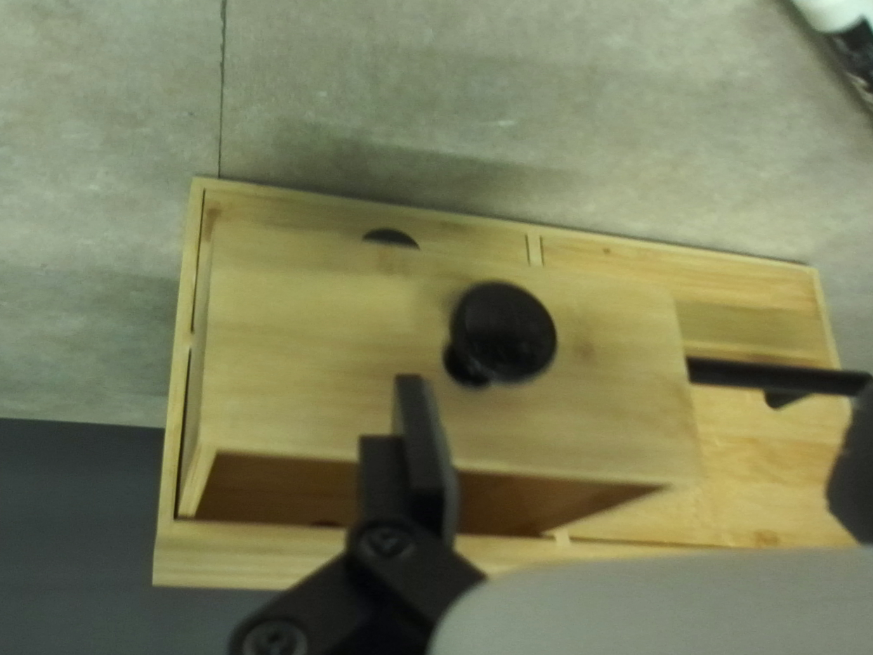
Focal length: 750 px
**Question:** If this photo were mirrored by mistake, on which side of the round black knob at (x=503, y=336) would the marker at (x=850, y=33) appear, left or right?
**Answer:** left

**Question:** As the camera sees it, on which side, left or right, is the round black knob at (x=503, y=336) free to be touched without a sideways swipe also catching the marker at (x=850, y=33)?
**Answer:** left

